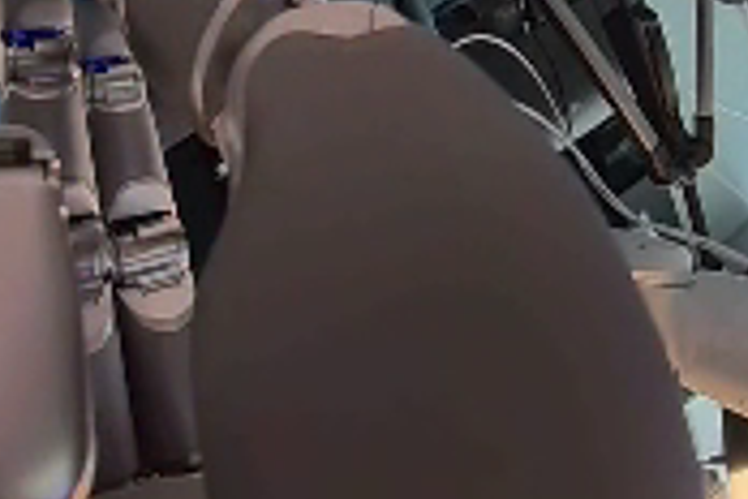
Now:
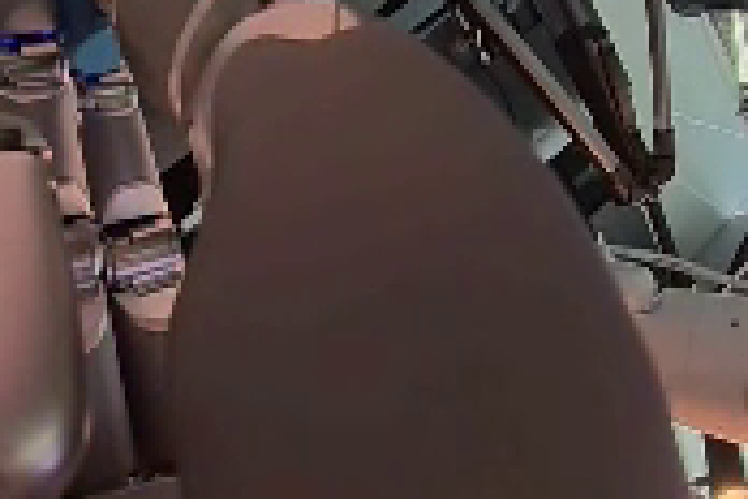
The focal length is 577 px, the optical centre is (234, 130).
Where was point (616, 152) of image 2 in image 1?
[656, 131]
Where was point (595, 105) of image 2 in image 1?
[638, 83]
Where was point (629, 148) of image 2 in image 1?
[669, 129]
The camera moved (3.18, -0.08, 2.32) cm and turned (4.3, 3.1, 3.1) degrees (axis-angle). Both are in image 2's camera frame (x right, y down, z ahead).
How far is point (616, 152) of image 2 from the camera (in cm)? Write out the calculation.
Same point in image 1: (656, 131)
Lens distortion: too large to triangulate
Depth ≈ 61.0 cm
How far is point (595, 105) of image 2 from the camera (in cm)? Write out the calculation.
Same point in image 1: (638, 83)
Lens distortion: too large to triangulate
Depth ≈ 62.7 cm
